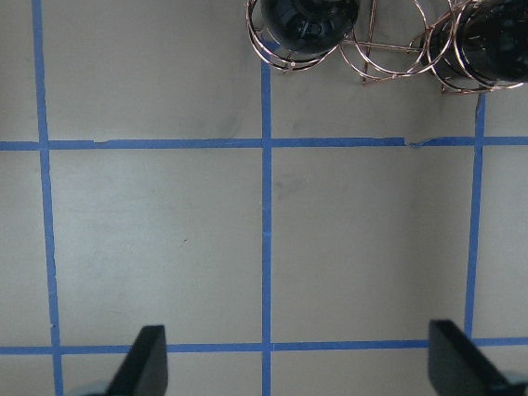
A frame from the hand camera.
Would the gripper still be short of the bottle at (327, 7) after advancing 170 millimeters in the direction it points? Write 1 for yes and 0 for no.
0
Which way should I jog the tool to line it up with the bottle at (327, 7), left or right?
right
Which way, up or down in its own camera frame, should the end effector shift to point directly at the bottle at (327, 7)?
up
